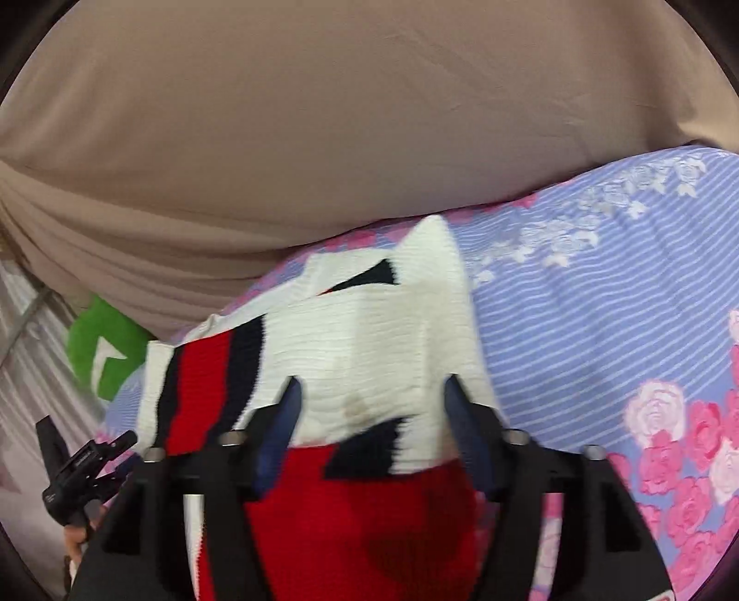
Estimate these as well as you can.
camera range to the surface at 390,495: 12.4 centimetres
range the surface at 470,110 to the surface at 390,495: 26.1 centimetres
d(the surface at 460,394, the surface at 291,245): 28.3 centimetres
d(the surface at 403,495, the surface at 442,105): 25.5 centimetres
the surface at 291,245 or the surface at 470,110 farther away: The surface at 291,245
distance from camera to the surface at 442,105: 17.0 centimetres
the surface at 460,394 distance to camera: 10.2 centimetres
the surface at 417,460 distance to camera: 12.4 centimetres
